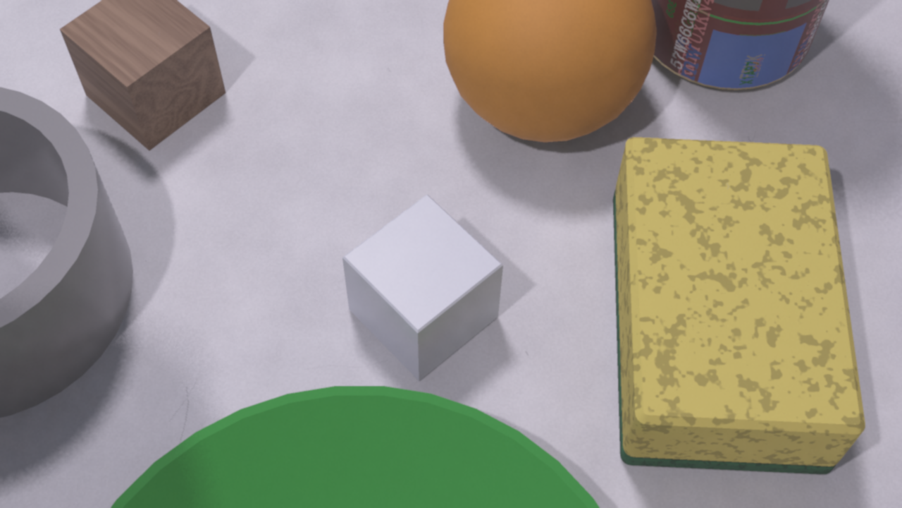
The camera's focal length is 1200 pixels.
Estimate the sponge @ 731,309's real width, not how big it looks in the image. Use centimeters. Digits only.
6.8

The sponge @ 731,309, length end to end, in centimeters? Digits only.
10.2

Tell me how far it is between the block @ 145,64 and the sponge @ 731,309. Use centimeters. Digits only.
20.3

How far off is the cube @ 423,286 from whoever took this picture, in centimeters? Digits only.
35.2

